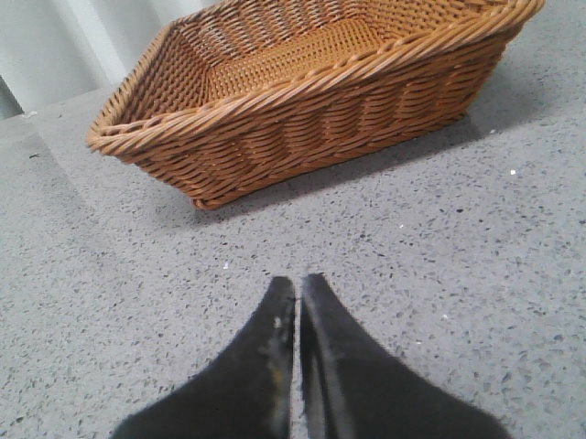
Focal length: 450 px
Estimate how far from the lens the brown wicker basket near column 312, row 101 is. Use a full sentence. In this image, the depth of the brown wicker basket near column 312, row 101 is roughly 21.6 cm.
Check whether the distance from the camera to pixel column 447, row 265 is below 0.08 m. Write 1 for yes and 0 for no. 0
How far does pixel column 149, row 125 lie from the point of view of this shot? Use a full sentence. From the viewpoint of this photo, pixel column 149, row 125 is 21.7 cm away.
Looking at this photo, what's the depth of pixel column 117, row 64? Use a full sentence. Looking through the camera, pixel column 117, row 64 is about 62.9 cm away.
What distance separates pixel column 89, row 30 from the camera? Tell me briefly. The depth of pixel column 89, row 30 is 61.2 cm.
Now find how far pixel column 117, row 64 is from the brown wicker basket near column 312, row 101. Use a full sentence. Measured in 3D, the distance from the brown wicker basket near column 312, row 101 to pixel column 117, row 64 is 50.4 cm.
